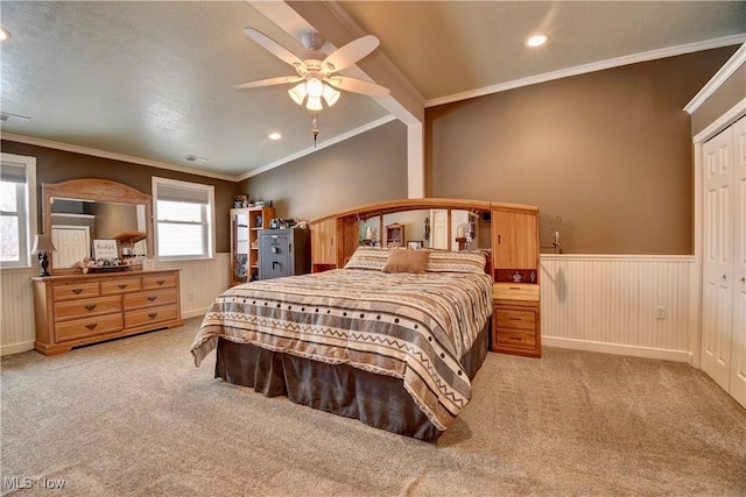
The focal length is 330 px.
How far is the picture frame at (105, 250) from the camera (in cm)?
442.6
